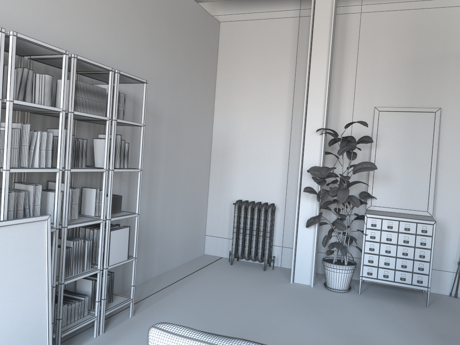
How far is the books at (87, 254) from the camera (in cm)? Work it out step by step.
Edges: (88, 239), (87, 270)
Physical size ≈ 25.9 cm
Size in pixels = √((88 - 87)² + (270 - 239)²) = 31 px
Focal length ≈ 400 px
Distance = focal length · physical size / size in pixels = 400 · 25.9 / 31 = 334.2 cm
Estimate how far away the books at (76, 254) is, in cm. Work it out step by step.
Edges: (75, 237), (76, 274)
Physical size ≈ 30.2 cm
Size in pixels = √((76 - 75)² + (274 - 237)²) = 37 px
Distance = focal length · physical size / size in pixels = 400 · 30.2 / 37 = 326.5 cm
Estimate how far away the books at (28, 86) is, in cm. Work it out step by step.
Edges: (32, 70), (27, 102)
Physical size ≈ 22.1 cm
Size in pixels = √((32 - 27)² + (102 - 70)²) = 32 px
Distance = focal length · physical size / size in pixels = 400 · 22.1 / 32 = 276.2 cm
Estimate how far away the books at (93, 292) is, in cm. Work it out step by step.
Edges: (89, 276), (94, 309)
Physical size ≈ 29.4 cm
Size in pixels = √((94 - 89)² + (309 - 276)²) = 33 px
Distance = focal length · physical size / size in pixels = 400 · 29.4 / 33 = 356.4 cm
